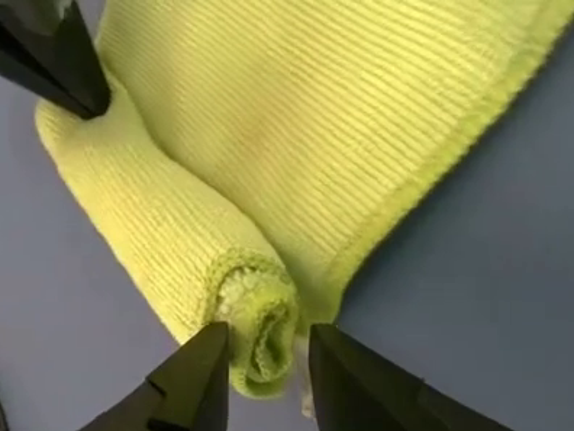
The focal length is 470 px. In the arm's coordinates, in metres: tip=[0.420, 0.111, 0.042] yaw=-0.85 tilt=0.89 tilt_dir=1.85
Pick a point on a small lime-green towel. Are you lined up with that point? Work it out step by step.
Small lime-green towel: pixel (302, 108)
Spot straight below the gripper: (350, 329)
Offset right in the picture ≈ -0.010 m
Offset up in the picture ≈ 0.062 m
Picture right, in the arm's axes = (cos(yaw), sin(yaw)) = (cos(-0.85), sin(-0.85)) = (0.660, -0.751)
Picture up, in the arm's axes = (-sin(yaw), cos(yaw)) = (0.751, 0.660)
Move = offset right * picture right + offset up * picture up = -0.010 * (0.660, -0.751) + 0.062 * (0.751, 0.660) = (0.040, 0.048) m
New position = tip + move = (0.420, 0.111) + (0.040, 0.048) = (0.460, 0.159) m
Length of the move = sqrt(0.040^2 + 0.048^2) = 0.062 m
Lined up (within 0.02 m)? 0.062 >= 0.02, so no
